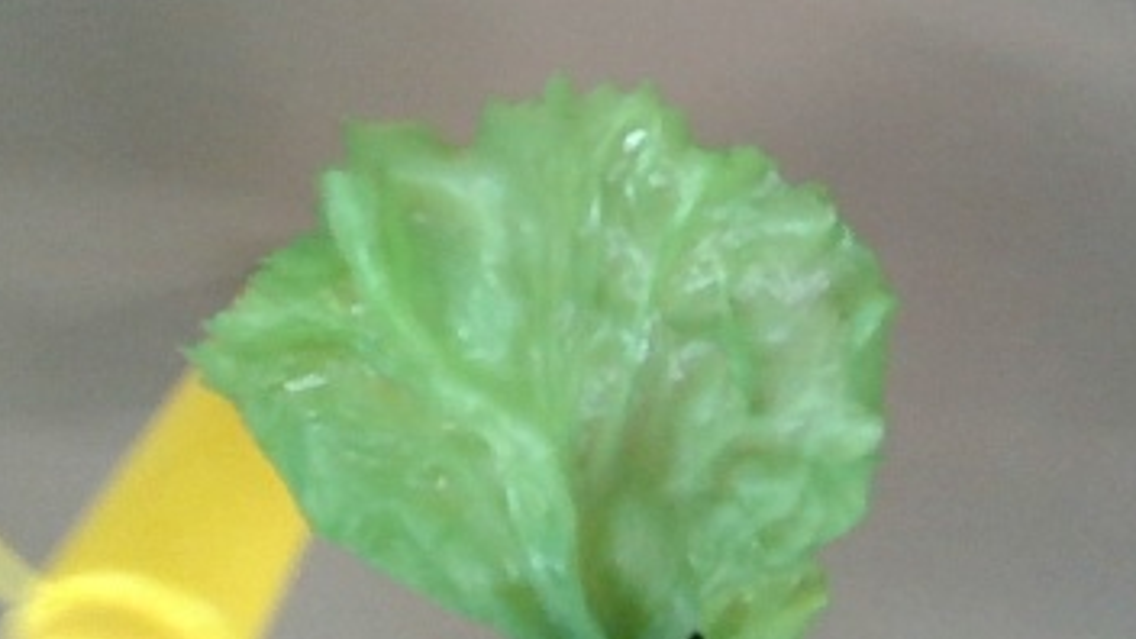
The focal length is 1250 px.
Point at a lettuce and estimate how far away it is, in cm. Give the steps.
Pixel: (559, 369)
Edges: (321, 189), (826, 541)
Size in the image = sqrt((826 - 321)^2 + (541 - 189)^2) = 616 px
Actual size ≈ 7.8 cm
Depth = focal length * actual size / size in the image = 1250 * 7.8 / 616 = 15.8 cm
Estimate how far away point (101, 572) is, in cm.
25.2
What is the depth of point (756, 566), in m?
0.149
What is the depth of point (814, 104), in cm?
32.7
